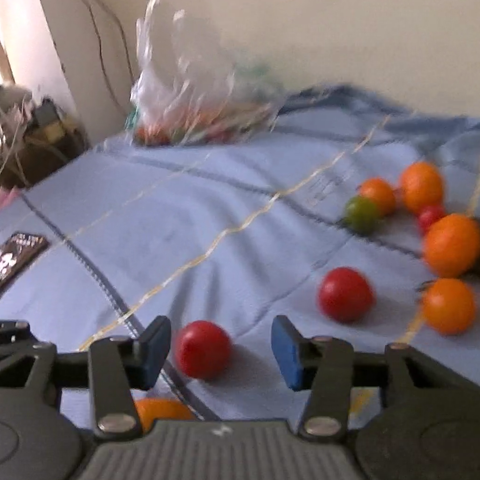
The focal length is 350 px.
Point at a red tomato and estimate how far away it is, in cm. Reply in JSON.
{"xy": [203, 349], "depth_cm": 16.3}
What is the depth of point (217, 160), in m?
0.414
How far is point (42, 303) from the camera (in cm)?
26.8
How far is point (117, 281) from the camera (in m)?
0.265
